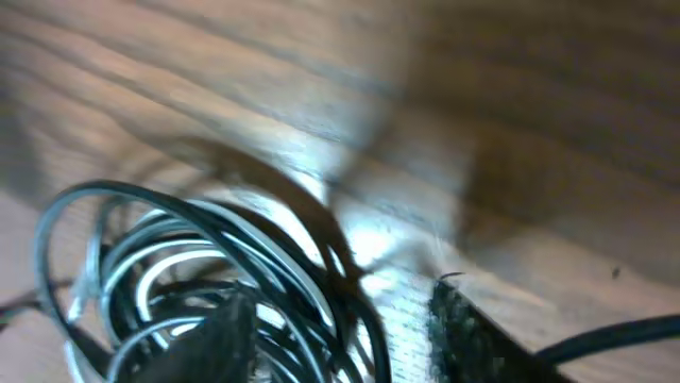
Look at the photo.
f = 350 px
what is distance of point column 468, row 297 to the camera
It's 11.6 cm away.
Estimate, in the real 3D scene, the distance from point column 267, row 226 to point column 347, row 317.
About 4.6 cm, straight-line.
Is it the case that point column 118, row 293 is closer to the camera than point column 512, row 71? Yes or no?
no
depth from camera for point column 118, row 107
About 12.8 cm.
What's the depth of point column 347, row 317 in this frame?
Maybe 13.1 cm.
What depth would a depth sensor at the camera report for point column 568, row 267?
That's 10.3 cm.
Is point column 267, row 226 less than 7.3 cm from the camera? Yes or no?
no
